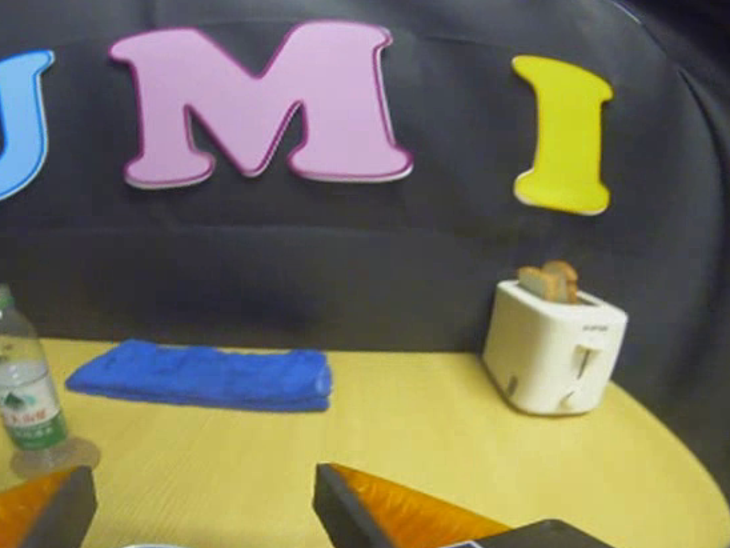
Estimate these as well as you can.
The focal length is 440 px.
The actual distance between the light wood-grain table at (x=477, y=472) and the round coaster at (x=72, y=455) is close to 16.8 inches.
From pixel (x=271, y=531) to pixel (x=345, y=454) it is 5.5 inches.
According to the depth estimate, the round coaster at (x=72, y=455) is 12.6 inches from the camera.
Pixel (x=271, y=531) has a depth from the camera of 11.0 inches.
